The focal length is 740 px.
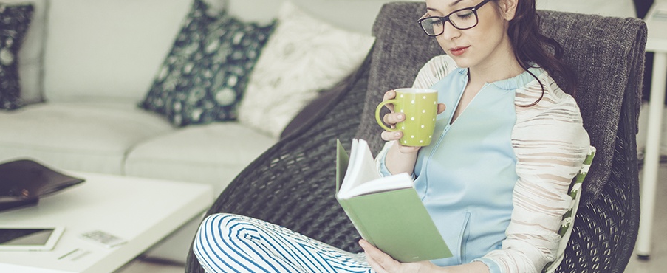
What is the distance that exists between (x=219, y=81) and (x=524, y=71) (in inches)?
61.2

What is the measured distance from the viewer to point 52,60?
3.05m

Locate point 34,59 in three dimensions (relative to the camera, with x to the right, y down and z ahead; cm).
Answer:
(-125, -32, 306)

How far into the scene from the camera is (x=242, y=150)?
7.56 ft

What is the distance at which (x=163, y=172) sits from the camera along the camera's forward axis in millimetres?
2362

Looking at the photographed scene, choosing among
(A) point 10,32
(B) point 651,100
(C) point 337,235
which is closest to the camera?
(C) point 337,235

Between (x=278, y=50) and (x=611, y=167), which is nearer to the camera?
(x=611, y=167)

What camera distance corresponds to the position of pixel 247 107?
2540mm

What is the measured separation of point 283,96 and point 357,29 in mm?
444

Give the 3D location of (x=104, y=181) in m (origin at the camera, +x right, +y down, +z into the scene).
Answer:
(-0.68, 0.13, 2.18)

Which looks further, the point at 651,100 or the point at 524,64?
the point at 651,100

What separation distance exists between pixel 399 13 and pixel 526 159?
579mm

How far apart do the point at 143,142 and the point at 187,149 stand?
8.2 inches

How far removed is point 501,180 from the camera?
1215mm

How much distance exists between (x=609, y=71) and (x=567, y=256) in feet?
1.12

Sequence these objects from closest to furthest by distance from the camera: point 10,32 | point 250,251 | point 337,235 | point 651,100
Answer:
point 250,251 → point 337,235 → point 651,100 → point 10,32

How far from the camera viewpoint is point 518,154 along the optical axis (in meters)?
1.19

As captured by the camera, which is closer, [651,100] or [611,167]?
[611,167]

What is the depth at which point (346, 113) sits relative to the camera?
1723mm

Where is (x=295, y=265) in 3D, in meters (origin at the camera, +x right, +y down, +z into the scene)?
(-0.06, 0.22, 1.25)

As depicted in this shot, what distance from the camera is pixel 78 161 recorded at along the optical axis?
7.98 feet

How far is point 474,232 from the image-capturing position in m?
1.23

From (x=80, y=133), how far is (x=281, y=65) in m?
0.71
